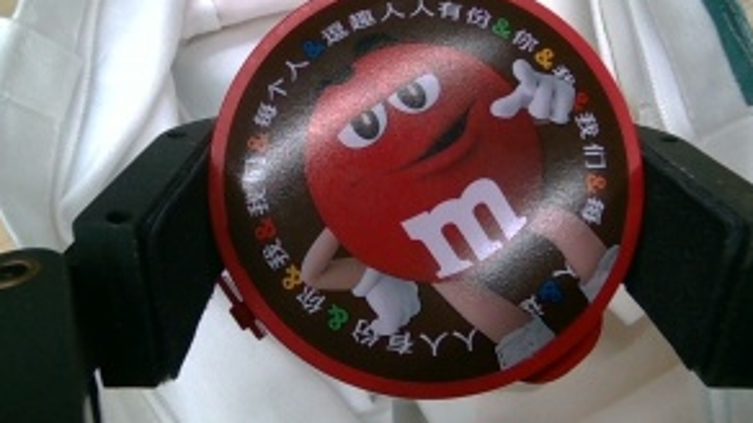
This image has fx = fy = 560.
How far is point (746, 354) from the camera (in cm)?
7.2
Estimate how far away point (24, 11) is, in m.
0.178
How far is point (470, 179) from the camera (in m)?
0.071
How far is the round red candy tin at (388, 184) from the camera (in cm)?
7.3
